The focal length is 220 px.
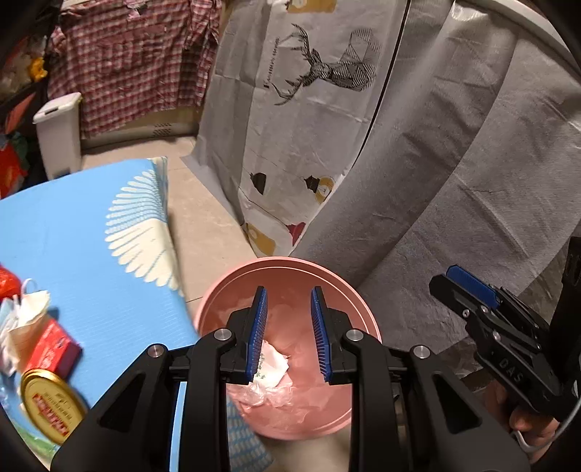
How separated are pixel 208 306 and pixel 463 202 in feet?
1.156

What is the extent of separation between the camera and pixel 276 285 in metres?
0.349

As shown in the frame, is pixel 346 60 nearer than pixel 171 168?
Yes

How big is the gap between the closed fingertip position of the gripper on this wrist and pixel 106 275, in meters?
0.202

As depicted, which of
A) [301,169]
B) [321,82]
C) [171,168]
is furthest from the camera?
[171,168]

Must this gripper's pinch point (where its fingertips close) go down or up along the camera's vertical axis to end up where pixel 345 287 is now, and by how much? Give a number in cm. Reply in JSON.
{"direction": "down", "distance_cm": 4.3}

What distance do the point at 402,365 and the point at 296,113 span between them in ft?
1.422

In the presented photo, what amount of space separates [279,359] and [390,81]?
55.4 cm

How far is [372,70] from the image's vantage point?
26.5 centimetres

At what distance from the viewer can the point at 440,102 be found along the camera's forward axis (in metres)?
0.197

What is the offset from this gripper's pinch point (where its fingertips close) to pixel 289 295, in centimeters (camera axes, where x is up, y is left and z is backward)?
(-6.5, 0.3, -23.8)

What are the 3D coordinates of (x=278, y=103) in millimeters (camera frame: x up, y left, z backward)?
(274, 25, -404)

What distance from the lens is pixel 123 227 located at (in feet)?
0.734

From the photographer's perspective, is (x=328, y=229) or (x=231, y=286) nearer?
(x=231, y=286)

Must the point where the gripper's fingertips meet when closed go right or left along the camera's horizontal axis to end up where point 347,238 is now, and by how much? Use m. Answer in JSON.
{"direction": "right", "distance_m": 0.085}

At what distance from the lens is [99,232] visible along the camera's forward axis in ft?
0.670

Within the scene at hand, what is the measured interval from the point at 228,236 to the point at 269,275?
0.401 metres

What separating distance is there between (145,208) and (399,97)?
38.0 centimetres

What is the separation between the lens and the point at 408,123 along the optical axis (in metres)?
0.226

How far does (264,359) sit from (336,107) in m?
0.503

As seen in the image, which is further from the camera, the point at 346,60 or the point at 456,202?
the point at 346,60

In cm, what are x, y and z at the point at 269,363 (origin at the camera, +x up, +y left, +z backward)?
(-26.4, 4.5, -40.9)

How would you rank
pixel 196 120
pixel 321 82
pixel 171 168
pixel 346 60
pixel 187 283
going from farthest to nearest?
pixel 196 120 > pixel 171 168 > pixel 187 283 > pixel 321 82 > pixel 346 60

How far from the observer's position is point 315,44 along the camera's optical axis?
0.289 m

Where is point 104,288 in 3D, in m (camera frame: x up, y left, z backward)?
(-0.054, 0.193, -0.167)

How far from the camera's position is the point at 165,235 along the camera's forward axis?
0.801ft

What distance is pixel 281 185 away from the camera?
1.636 feet
